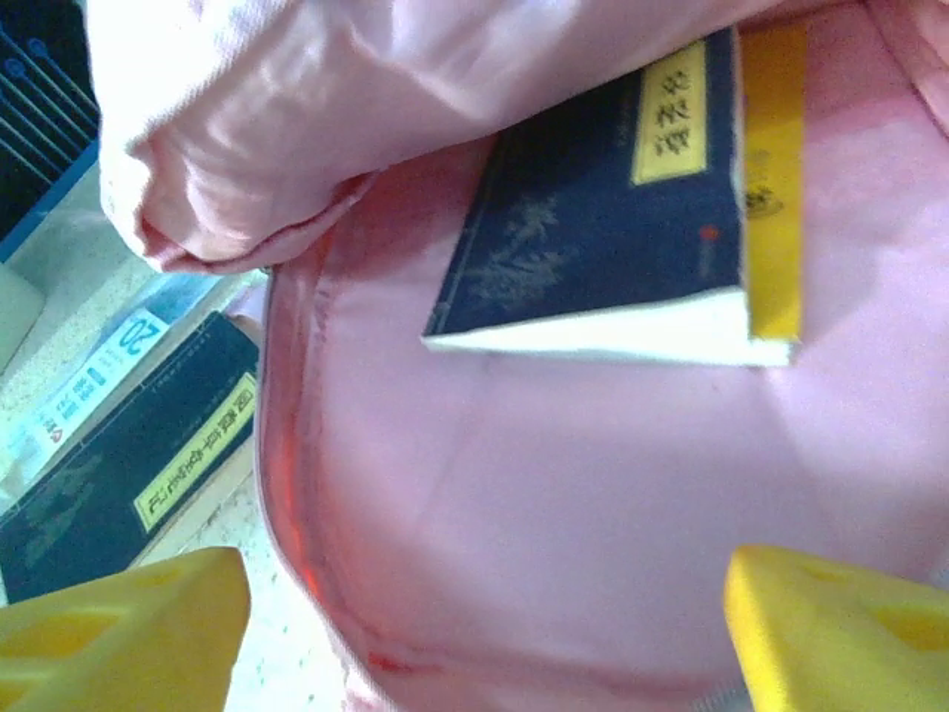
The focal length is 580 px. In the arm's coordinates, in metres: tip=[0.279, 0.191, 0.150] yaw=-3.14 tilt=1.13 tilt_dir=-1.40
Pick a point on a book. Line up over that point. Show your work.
Book: pixel (593, 223)
Going straight down, the gripper lands at: (611, 684)
Offset right in the image ≈ 0.022 m (measured parallel to the ground, though from here the point appears left of the landing spot)
Offset up in the image ≈ 0.163 m
Image right, in the arm's axes = (cos(yaw), sin(yaw)) = (cos(-3.14), sin(-3.14)) = (-1.000, -0.002)
Image up, in the arm's axes = (-sin(yaw), cos(yaw)) = (0.002, -1.000)
Move = offset right * image right + offset up * image up = 0.022 * (-1.000, -0.002) + 0.163 * (0.002, -1.000) = (-0.022, -0.163) m
New position = tip + move = (0.279, 0.191) + (-0.022, -0.163) = (0.257, 0.028) m
Length of the move = sqrt((-0.022)^2 + (-0.163)^2) = 0.164 m
Lined up before moving (within 0.02 m)? 0.164 >= 0.02, so no
